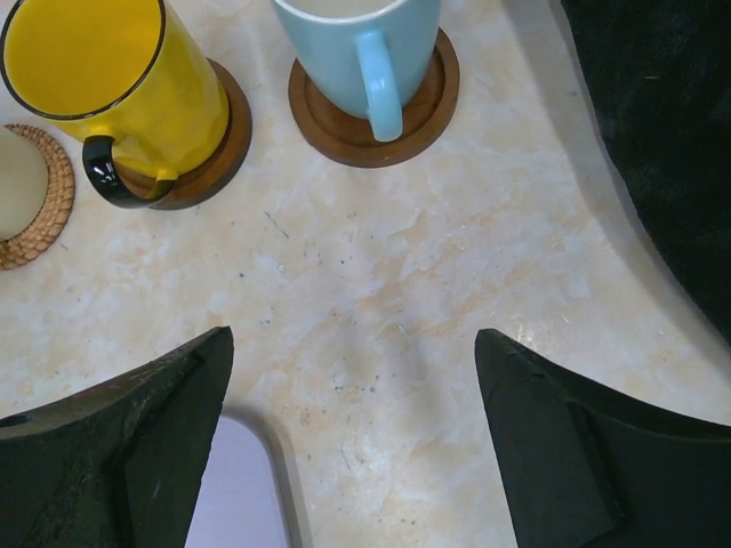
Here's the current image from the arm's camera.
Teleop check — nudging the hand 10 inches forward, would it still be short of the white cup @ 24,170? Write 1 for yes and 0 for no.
0
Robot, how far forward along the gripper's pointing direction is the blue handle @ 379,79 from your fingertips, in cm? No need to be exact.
I'd say 10 centimeters.
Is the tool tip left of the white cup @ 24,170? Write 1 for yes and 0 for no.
0
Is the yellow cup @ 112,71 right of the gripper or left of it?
Confirmed: left.
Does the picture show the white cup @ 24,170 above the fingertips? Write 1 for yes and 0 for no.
1.
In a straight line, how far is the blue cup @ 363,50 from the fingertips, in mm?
118 millimeters, roughly.
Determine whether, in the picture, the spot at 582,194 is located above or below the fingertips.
In the picture, the spot at 582,194 is above the fingertips.
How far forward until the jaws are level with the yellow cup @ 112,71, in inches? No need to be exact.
8 inches forward.
